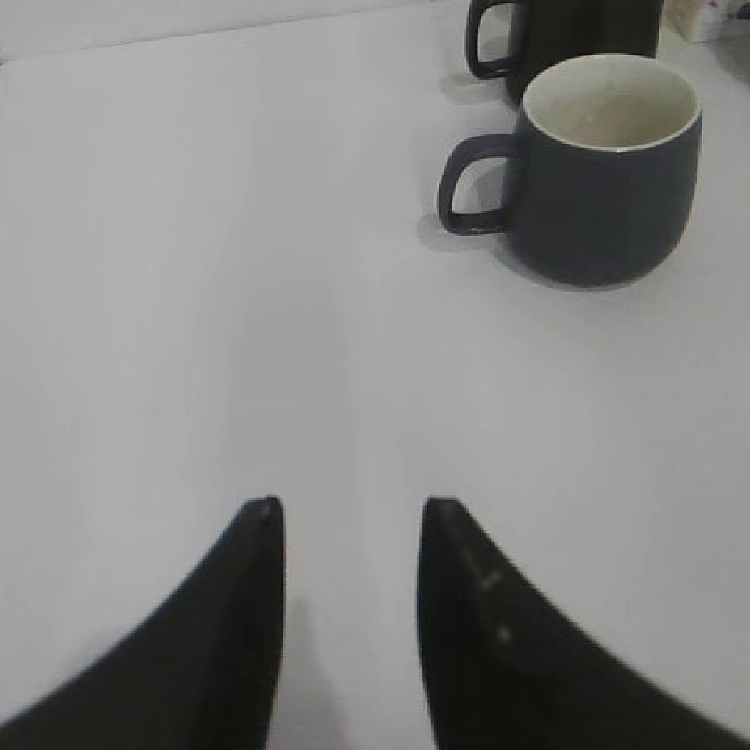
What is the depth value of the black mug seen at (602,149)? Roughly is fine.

329 mm.

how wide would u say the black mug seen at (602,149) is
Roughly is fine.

87 mm.

